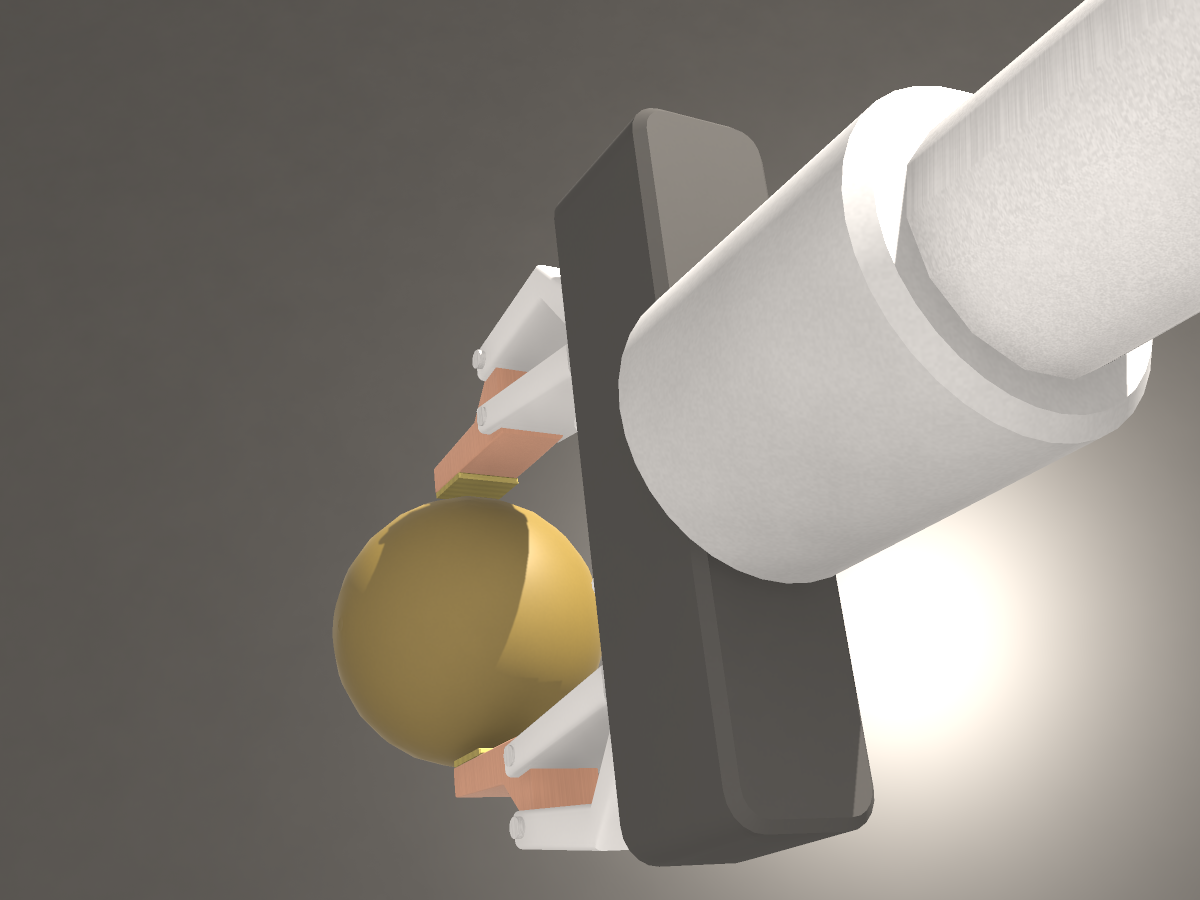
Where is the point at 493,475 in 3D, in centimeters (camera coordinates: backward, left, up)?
(-35.4, 2.7, -0.6)

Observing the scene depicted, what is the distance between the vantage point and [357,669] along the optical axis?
1.090ft

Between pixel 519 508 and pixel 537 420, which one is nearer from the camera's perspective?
pixel 537 420

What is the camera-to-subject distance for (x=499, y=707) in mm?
326

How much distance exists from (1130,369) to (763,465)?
0.179ft

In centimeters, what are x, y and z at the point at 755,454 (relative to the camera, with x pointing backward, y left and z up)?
(-21.6, -2.4, -0.1)

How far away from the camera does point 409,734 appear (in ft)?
1.089

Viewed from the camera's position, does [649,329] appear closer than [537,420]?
Yes

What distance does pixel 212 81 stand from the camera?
1.927 metres

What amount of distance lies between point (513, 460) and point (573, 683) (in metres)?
0.056

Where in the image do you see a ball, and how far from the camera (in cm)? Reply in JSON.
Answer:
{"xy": [463, 626], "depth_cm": 32.2}

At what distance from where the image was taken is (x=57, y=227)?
1.798 metres

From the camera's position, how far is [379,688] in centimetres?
32.9

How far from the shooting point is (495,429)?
332 mm

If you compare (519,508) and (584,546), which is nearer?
(519,508)

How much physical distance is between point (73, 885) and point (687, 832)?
1.302 meters

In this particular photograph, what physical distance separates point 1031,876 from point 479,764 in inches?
46.77

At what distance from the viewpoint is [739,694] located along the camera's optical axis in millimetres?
233
